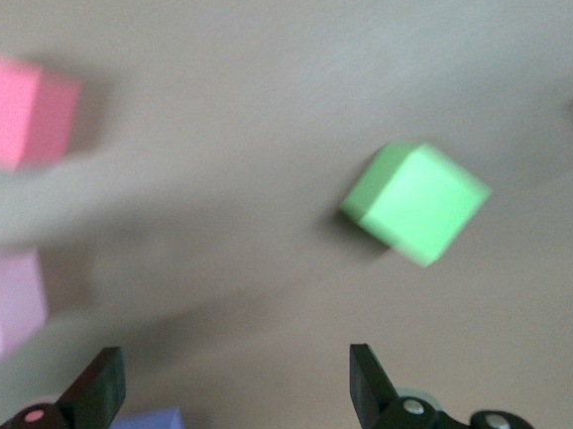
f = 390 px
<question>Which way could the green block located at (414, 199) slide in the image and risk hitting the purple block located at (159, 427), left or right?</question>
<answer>left</answer>
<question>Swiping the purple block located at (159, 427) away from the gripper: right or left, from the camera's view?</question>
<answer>left</answer>
